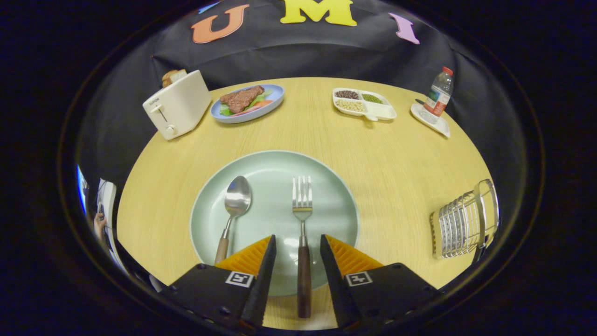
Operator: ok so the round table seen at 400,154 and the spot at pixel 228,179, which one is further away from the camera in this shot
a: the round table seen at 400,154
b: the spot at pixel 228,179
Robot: a
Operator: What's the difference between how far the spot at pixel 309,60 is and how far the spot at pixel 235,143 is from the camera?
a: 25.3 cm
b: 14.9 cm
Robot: a
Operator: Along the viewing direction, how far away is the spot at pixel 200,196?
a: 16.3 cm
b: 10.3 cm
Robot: a
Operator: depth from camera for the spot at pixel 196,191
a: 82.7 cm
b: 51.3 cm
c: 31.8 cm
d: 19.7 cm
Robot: d
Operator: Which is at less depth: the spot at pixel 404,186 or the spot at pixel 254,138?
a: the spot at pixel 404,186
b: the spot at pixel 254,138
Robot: a
